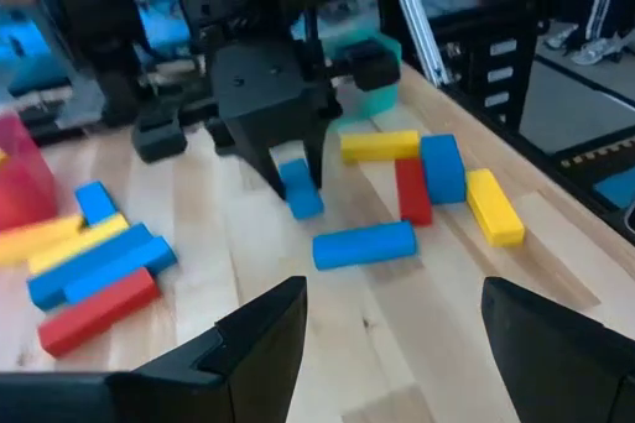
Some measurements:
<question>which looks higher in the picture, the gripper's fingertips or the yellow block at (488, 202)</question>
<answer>the yellow block at (488, 202)</answer>
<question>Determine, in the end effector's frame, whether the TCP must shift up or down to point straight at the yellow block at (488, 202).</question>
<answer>down</answer>
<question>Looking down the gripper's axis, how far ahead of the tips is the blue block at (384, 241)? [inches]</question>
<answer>6.8</answer>
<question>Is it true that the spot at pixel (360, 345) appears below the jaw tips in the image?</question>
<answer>yes</answer>
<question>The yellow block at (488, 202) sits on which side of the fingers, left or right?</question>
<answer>right</answer>
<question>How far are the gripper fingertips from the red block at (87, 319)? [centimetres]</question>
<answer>25.6</answer>
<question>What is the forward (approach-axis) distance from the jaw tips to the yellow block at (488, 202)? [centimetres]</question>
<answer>20.0</answer>
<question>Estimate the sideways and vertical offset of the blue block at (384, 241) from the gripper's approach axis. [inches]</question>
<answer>right by 0.2, then down by 2.2</answer>
